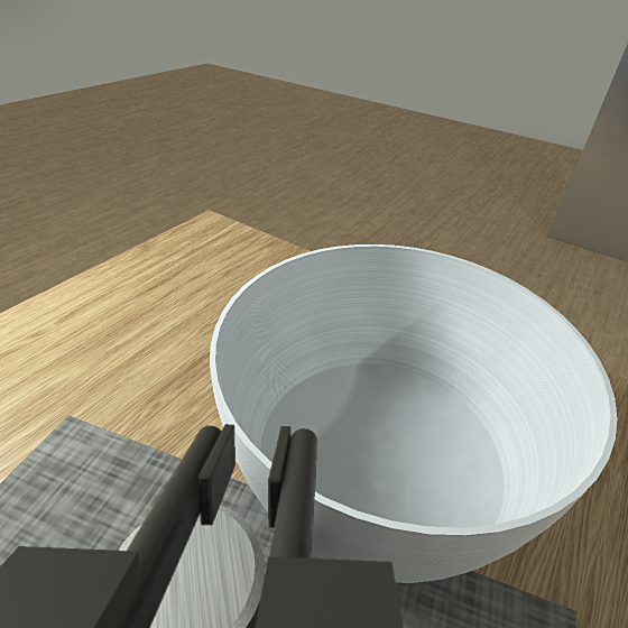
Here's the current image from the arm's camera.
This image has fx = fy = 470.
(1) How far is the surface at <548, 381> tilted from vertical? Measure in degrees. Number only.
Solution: 9
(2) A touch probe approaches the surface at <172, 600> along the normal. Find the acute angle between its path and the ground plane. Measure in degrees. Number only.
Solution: 90
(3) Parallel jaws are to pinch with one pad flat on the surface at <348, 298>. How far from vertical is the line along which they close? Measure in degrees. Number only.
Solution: 79
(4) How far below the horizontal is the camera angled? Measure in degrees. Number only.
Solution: 39
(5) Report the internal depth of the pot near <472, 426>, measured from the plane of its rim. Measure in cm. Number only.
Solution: 11.8
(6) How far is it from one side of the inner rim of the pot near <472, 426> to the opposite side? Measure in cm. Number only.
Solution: 24.7
